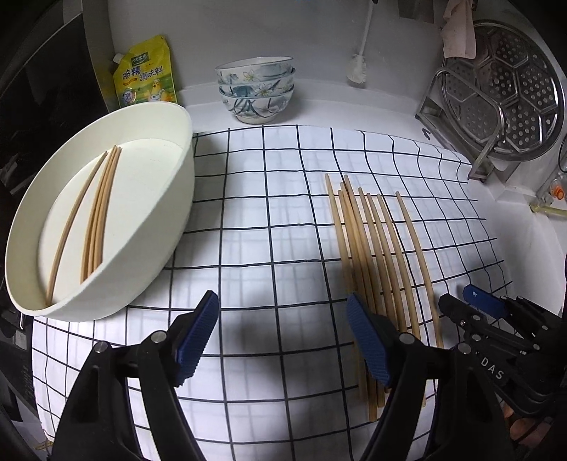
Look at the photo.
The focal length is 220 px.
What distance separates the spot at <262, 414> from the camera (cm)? Approx. 12.6 cm
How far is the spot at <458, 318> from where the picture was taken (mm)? Approx. 122 mm
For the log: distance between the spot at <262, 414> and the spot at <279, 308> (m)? Approx. 0.091 m
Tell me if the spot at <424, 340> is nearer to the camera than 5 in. No
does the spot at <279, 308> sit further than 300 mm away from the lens No
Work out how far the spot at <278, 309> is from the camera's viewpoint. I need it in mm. Approx. 172 mm
